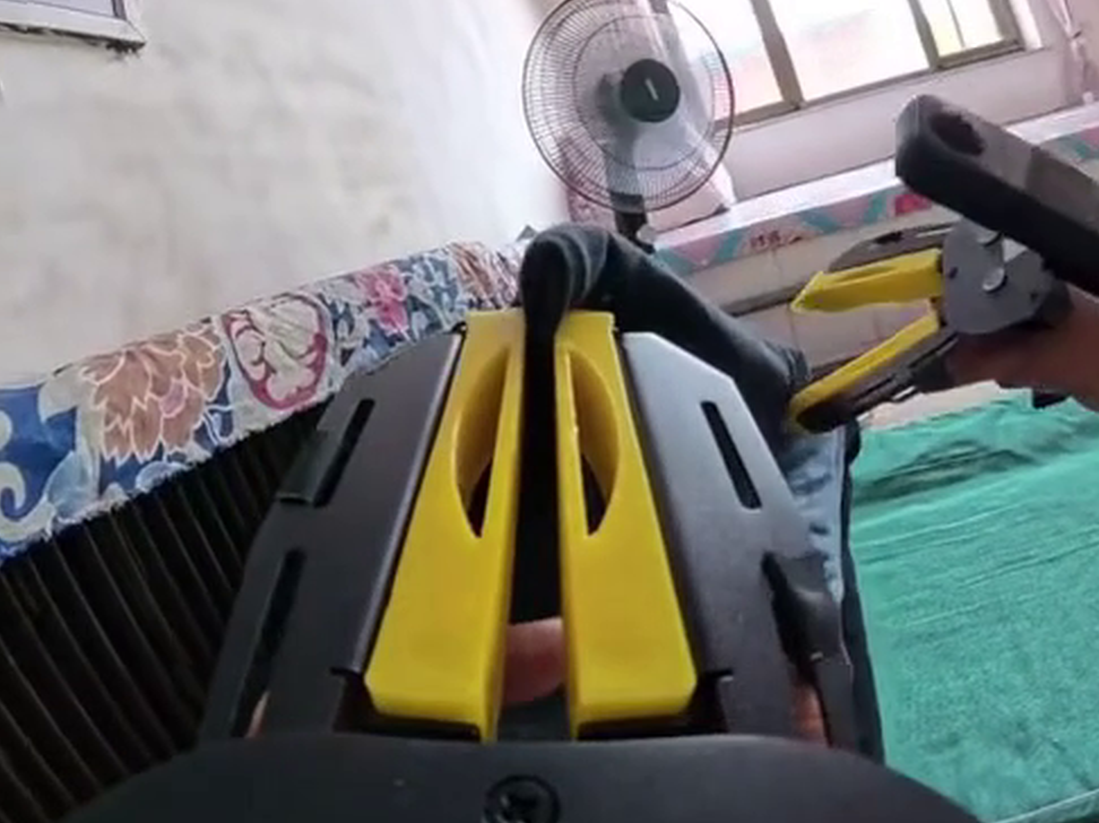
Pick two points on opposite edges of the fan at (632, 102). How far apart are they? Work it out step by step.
Physical size ≈ 50.7 cm
Endpoints: (551, 14), (704, 181)
Size in pixels = √((704 - 551)² + (181 - 14)²) = 226 px
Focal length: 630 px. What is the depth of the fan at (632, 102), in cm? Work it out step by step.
Distance = focal length × physical size / size in pixels = 630 × 50.7 / 226 = 141.3 cm
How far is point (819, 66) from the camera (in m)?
3.070
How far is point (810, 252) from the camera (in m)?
1.626
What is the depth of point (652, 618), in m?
0.069
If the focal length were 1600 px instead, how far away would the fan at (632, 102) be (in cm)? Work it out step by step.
Distance = focal length × physical size / size in pixels = 1600 × 50.7 / 226 = 358.9 cm
